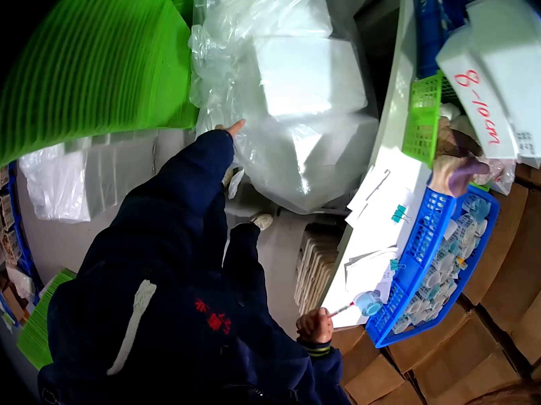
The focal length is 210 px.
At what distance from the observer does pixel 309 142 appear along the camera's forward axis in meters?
0.50

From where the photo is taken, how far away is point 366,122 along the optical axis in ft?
1.73

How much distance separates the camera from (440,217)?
377 millimetres

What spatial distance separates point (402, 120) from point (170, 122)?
0.61m

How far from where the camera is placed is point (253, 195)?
3.742 feet

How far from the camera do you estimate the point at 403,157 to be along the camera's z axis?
398 millimetres

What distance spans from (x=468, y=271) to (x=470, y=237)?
7.78 inches

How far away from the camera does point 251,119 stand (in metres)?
0.57

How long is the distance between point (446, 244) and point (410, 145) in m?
0.35

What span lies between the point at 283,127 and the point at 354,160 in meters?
0.24

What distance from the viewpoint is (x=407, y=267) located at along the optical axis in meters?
0.47

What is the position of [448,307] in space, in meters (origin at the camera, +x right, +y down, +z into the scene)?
(0.733, 0.431, 0.540)

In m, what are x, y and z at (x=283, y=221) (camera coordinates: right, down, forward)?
(0.074, 0.109, 1.203)

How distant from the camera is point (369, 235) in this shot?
451 mm

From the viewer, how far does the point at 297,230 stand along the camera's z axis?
4.119 feet

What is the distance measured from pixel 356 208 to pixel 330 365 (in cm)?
34.5

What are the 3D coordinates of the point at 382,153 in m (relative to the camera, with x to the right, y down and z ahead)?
(0.234, -0.108, 0.387)
